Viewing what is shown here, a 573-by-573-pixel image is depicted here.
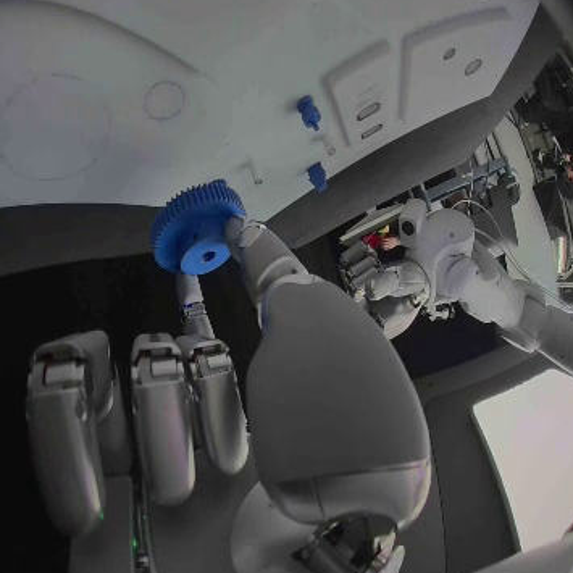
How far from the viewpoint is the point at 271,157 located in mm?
199

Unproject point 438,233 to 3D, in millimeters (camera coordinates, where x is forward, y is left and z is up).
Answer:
(259, -208, 61)

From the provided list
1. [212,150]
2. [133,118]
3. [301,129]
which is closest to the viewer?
[133,118]

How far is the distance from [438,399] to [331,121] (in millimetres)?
3004

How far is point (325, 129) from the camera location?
7.50 inches

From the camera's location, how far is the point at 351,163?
0.947 ft

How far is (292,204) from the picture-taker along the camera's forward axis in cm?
35.8

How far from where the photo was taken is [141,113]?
0.089 metres

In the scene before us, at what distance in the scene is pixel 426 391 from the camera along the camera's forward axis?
246.1 cm

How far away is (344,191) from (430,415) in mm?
2593

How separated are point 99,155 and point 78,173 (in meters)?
0.018

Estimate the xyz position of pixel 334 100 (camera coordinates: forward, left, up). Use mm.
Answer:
(148, -41, 116)

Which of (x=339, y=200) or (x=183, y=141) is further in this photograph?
(x=339, y=200)

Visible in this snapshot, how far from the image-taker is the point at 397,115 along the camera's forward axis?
19.9 centimetres

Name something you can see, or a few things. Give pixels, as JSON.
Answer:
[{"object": "gear", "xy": [200, 234]}]

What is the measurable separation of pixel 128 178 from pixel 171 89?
2.64 inches

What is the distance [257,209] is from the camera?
300 millimetres

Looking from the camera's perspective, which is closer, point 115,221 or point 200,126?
point 200,126
